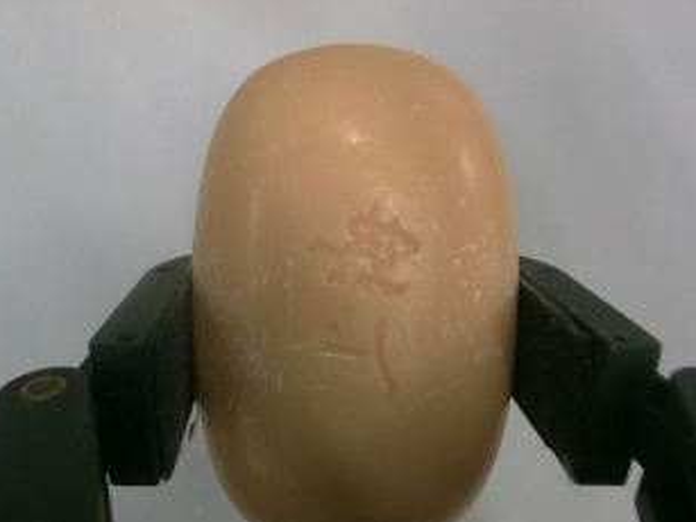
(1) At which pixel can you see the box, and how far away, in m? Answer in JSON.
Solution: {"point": null, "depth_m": null}
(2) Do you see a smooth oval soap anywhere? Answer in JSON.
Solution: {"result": true}
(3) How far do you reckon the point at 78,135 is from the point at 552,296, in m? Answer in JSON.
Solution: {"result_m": 0.130}
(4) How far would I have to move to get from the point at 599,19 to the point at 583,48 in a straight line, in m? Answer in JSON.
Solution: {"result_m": 0.011}
